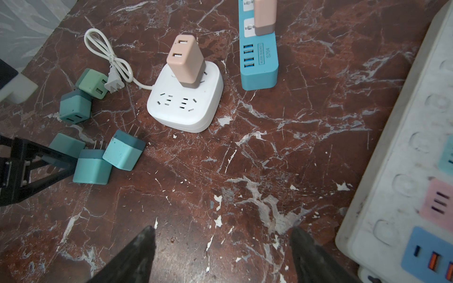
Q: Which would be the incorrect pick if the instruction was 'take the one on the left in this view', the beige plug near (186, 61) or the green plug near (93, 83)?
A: the beige plug
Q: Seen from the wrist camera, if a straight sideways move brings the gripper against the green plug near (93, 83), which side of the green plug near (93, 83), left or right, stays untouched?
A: left
